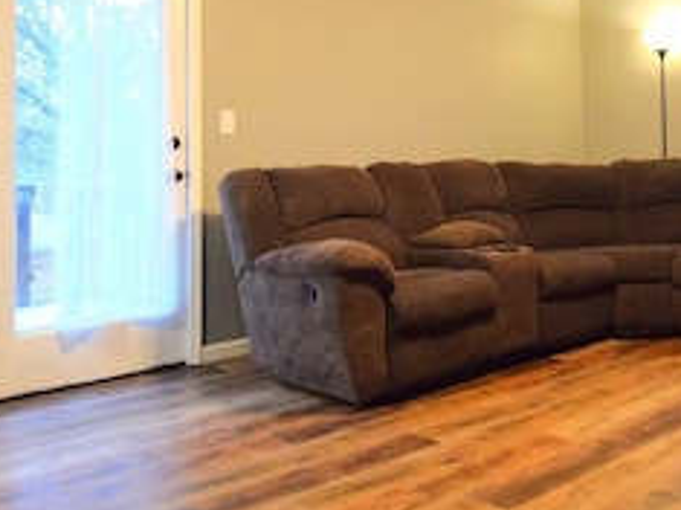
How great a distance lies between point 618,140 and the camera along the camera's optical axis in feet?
18.4

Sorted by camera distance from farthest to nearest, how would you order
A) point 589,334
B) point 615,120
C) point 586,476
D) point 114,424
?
point 615,120
point 589,334
point 114,424
point 586,476

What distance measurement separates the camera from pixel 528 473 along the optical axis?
253 cm

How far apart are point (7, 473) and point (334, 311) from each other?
3.87ft

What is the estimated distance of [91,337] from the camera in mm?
3896

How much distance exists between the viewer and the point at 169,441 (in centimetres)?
308

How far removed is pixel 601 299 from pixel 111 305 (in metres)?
2.41

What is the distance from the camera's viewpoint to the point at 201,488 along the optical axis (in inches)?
104

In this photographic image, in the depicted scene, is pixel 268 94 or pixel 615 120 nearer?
pixel 268 94

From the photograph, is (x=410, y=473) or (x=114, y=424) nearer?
(x=410, y=473)

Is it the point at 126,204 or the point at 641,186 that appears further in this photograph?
the point at 641,186

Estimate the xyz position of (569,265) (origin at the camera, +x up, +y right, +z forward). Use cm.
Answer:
(-4, 118, 400)

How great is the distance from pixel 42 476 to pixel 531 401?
1743 mm

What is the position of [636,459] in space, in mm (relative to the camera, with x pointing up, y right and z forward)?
(-647, 963, 2576)

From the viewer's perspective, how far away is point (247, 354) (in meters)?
4.29

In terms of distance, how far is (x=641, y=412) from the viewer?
300 centimetres

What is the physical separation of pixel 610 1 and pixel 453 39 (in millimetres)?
1433

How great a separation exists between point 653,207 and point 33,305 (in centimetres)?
341

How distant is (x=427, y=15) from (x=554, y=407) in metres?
2.73

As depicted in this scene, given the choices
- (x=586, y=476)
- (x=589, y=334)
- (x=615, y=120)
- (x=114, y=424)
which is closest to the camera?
(x=586, y=476)

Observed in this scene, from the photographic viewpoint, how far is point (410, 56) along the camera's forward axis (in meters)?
4.81

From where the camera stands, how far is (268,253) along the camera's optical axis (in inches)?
144

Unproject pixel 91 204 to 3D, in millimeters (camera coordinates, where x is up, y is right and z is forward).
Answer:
(256, -1080, 3808)
